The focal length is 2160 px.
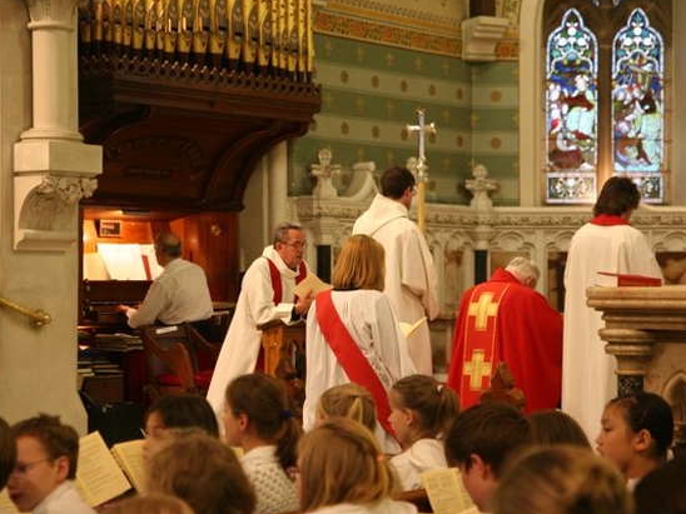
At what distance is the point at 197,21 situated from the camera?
1586 centimetres

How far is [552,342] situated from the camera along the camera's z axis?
545 inches

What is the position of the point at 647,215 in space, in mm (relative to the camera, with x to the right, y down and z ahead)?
(2962, -401, 20972)

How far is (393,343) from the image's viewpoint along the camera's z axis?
10559 millimetres

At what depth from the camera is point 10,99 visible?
44.2 feet

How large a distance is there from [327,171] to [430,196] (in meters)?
2.11

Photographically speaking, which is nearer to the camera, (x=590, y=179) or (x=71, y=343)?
(x=71, y=343)

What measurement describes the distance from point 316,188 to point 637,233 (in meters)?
6.52

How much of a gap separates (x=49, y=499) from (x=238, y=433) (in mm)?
1219

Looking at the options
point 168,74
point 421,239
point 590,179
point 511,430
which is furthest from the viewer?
point 590,179

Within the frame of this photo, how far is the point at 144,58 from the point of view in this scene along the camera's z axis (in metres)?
15.5

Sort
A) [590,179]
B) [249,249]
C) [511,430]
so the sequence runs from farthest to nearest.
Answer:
[590,179]
[249,249]
[511,430]

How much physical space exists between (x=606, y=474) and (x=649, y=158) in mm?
19094

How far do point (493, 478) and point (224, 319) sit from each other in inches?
433

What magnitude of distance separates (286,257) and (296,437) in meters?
6.74

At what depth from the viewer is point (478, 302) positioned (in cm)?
1396

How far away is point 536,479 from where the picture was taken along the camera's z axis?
338 cm

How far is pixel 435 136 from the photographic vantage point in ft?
68.1

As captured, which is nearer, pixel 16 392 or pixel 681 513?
pixel 681 513

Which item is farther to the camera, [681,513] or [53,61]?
[53,61]

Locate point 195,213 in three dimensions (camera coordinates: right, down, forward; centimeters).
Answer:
(-126, -37, 1844)

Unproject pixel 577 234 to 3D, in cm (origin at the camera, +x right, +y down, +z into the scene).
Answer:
(141, -14, 1293)

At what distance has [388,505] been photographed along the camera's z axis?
5.50 m
